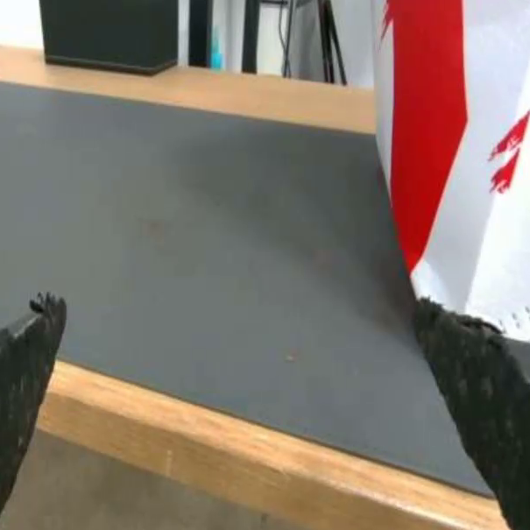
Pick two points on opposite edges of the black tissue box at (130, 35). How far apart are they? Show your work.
Real size: about 22.7 cm
Edges: (43, 35), (177, 35)
Apparent size = 177 - 43 = 134 px
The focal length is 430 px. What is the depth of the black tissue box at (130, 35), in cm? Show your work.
Distance = focal length * real size / apparent size = 430 * 22.7 / 134 = 72.8 cm
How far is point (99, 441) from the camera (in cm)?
21.1
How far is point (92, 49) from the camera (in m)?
0.707
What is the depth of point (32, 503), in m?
1.067
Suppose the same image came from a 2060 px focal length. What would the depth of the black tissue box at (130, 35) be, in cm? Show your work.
Distance = focal length * real size / apparent size = 2060 * 22.7 / 134 = 349.0 cm
